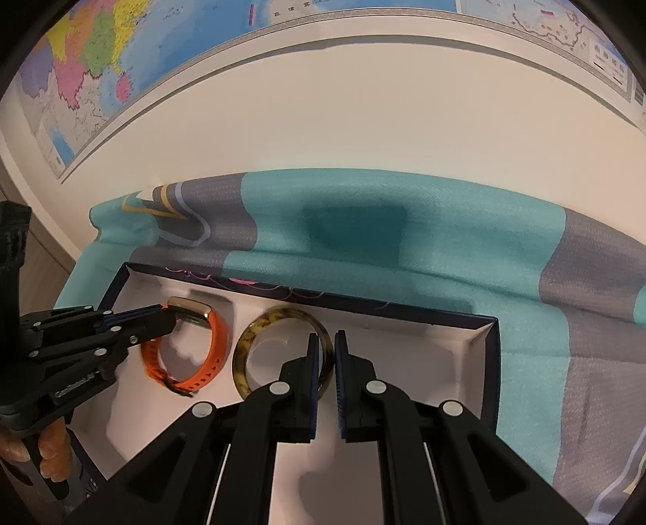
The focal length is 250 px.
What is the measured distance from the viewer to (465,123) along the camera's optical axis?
4.27 inches

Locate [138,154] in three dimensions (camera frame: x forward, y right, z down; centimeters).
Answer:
(19.8, -21.5, -14.5)

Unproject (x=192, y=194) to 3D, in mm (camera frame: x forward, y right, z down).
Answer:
(207, -129, -83)

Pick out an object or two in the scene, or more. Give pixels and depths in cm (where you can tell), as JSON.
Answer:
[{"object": "white wall", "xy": [363, 121], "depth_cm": 13.2}, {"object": "tortoiseshell bangle", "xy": [259, 327]}, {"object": "map", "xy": [101, 49]}, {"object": "box", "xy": [489, 364], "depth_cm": 9.4}]

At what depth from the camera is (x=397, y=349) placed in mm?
128

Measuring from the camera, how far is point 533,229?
123 millimetres

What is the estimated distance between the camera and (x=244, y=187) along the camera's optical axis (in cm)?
18.6

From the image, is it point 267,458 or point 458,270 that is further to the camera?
point 458,270

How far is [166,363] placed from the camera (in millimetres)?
148

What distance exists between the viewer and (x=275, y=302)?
0.474 ft

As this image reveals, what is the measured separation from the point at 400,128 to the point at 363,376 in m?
0.140

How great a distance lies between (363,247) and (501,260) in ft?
0.353

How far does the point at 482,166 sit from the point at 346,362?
14.6 centimetres

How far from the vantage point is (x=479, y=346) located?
0.108 m

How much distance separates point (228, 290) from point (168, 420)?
0.103 meters

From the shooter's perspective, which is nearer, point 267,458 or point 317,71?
point 267,458

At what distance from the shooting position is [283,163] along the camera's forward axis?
0.176 meters

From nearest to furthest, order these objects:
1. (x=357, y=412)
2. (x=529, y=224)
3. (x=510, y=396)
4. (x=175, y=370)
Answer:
(x=357, y=412), (x=510, y=396), (x=529, y=224), (x=175, y=370)
